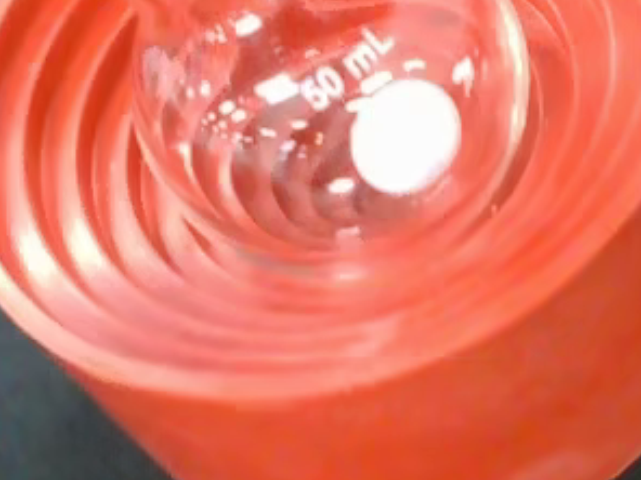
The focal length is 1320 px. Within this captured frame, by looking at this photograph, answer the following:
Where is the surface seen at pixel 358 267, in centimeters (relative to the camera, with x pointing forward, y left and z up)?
(14.8, -0.4, -0.3)

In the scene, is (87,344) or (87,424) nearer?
(87,344)

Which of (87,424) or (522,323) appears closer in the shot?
(522,323)

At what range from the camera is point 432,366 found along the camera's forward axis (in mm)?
131

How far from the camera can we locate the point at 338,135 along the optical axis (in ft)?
0.48

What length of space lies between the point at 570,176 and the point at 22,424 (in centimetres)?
9.8

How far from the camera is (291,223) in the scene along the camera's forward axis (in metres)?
0.15

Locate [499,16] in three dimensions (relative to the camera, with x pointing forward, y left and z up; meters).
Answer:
(0.150, -0.020, 0.026)

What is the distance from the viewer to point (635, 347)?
15.0 centimetres

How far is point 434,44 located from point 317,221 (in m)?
0.02

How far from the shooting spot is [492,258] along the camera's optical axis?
0.14 metres

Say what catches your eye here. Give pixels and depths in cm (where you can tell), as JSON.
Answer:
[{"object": "red ribbed ring stand", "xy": [351, 314]}, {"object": "bulb", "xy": [319, 109], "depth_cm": 14.8}]

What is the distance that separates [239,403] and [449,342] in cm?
2.2

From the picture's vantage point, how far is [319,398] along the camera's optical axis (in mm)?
132

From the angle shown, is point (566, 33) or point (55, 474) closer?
point (566, 33)

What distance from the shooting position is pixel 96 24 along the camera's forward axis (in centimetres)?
17.5

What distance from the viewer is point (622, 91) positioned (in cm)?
14.6
